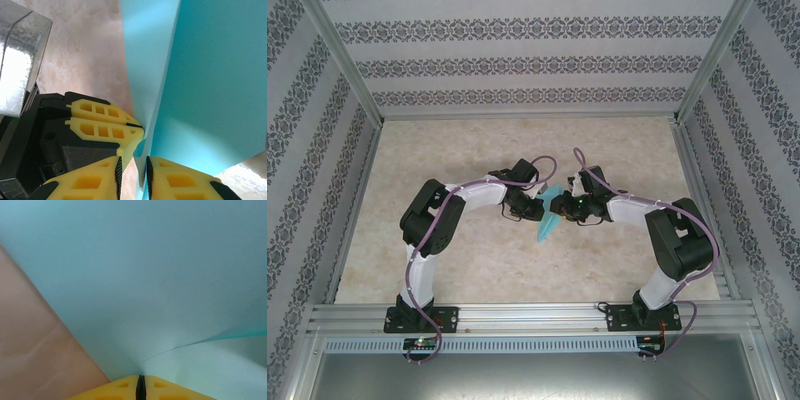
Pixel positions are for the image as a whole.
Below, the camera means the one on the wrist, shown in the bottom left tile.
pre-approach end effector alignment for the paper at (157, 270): right 0.8 cm, then up 5.0 cm
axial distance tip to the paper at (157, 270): 2.6 cm
